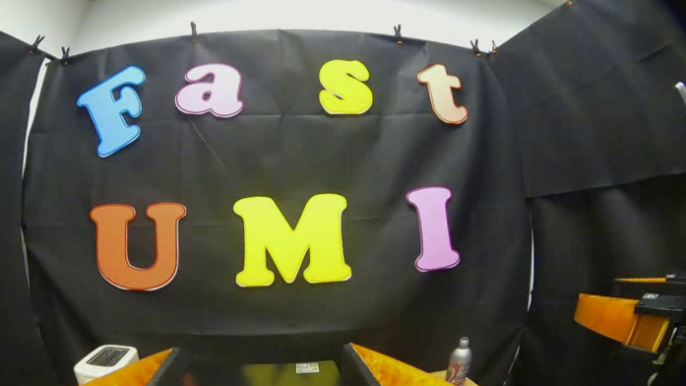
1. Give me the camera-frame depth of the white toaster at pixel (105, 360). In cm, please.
47.4 cm
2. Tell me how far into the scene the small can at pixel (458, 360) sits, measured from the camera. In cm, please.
62.3 cm
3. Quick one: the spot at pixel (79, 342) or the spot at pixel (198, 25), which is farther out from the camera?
The spot at pixel (198, 25)
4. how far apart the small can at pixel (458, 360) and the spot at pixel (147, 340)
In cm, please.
84.5 cm
